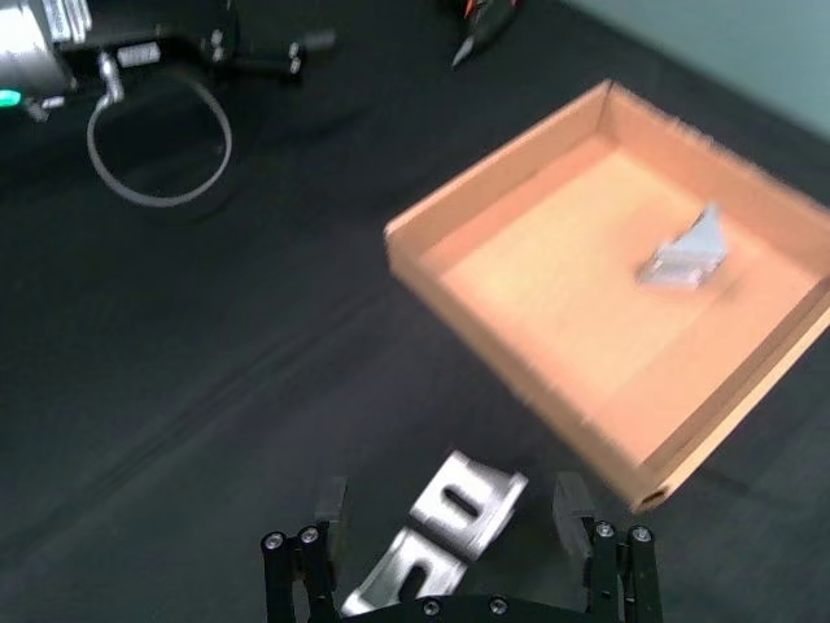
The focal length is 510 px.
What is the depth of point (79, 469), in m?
0.270
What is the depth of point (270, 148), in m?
0.391
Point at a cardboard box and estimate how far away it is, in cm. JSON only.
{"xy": [525, 252], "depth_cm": 33.3}
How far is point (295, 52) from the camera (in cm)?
29.6
